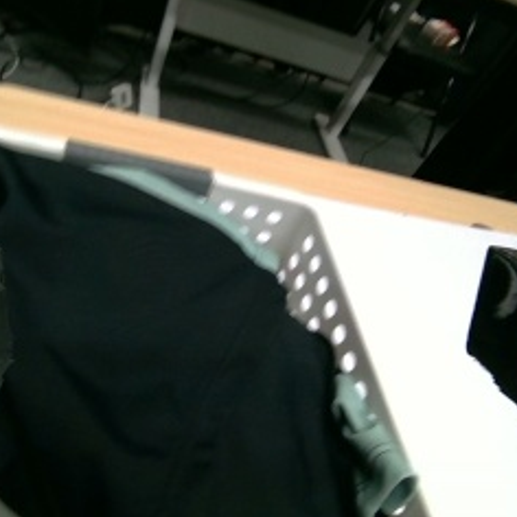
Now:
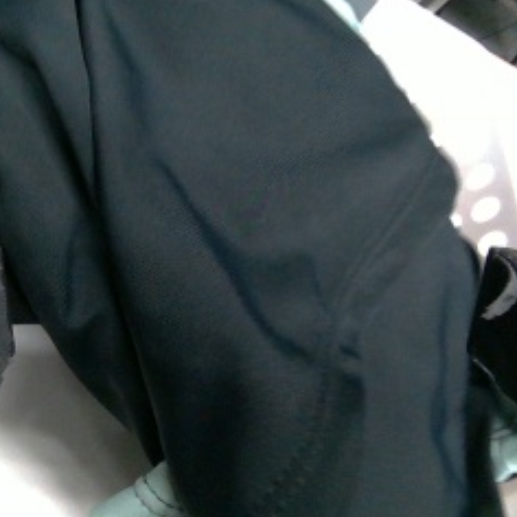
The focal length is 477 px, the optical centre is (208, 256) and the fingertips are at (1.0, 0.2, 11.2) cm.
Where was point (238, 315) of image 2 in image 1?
[106, 443]
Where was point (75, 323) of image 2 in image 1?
out of view
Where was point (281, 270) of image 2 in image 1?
[147, 397]
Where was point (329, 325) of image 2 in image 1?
[184, 429]
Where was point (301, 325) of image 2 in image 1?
[160, 435]
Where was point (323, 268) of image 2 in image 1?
[181, 388]
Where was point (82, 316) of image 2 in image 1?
[2, 458]
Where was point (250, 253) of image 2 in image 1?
[121, 390]
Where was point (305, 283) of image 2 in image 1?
[165, 404]
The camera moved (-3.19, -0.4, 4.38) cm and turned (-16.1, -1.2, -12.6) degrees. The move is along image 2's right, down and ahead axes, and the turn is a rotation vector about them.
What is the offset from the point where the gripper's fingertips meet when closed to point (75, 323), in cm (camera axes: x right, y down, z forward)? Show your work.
Same point in image 1: out of view, so can't triangulate
Depth by eye ≈ 9.9 cm
Right of the camera = (x − centre x) × depth ÷ focal length = (75 − 208) × 9.9 ÷ 477 = -2.8 cm
Down from the camera = (y − centre y) × depth ÷ focal length = (323 − 256) × 9.9 ÷ 477 = 1.4 cm
Offset = (right, down, depth) − fingertips = (-2.8, 1.4, 9.9) − (1.0, 0.2, 11.2) = (-3.8, 1.2, -1.3) cm
Between the fingers? maybe
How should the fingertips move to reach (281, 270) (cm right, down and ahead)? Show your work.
Same point in image 1: (147, 397)
Lens distortion: small
Without the rotation = (147, 397) rotated by (16.1, 1.2, 12.6) degrees = (145, 245)
Disparity in x = 145 − 281 = -136 px
Pixels from centre = 145 − 208 = -63 px
Depth = (focal length × move right − pixels from centre × move ahead) ÷ disparity = (477 × (-3.19) − (-63) × 4.38) ÷ (-136) = (-1521.63 − (-275.94)) ÷ (-136) = -1245.69 ÷ (-136) = 9.2 cm
Right of the camera = (x − centre x) × depth ÷ focal length = (281 − 208) × 9.2 ÷ 477 = 1.4 cm
Down from the camera = (y − centre y) × depth ÷ focal length = (270 − 256) × 9.2 ÷ 477 = 0.3 cm
Offset = (right, down, depth) − fingertips = (1.4, 0.3, 9.2) − (1.0, 0.2, 11.2) = (0.4, 0.1, -2.0) cm
Between the fingers? yes
